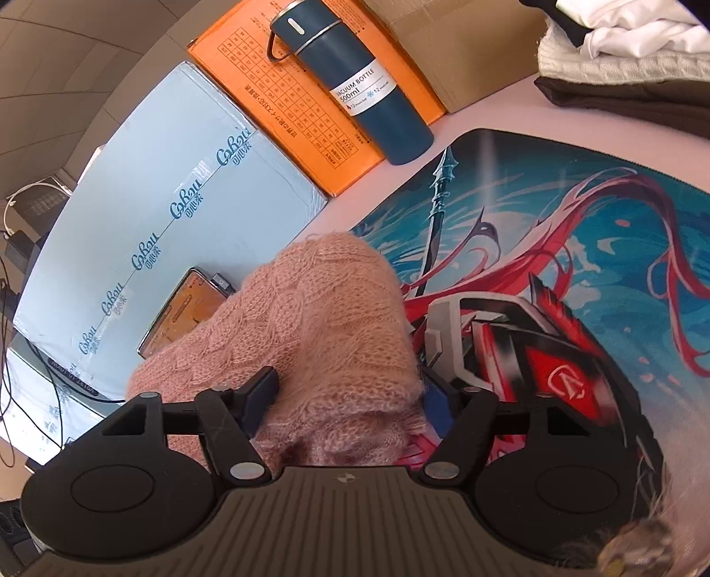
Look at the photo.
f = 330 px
Q: What's the distance from my viewpoint to pixel (601, 250) in metres? Tell me briefly.
A: Maybe 0.131 m.
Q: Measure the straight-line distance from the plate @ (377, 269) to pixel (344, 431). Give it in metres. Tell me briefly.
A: I don't see any plate in this image.
Q: the depth at pixel (420, 454) in metres? Tell me briefly.
A: Pixel (420, 454) sits about 0.125 m away.
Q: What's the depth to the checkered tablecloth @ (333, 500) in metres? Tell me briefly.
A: This photo doesn't show any checkered tablecloth.
Q: Locate the mat and estimate the distance from the camera (metres).
A: (555, 222), 0.163 m
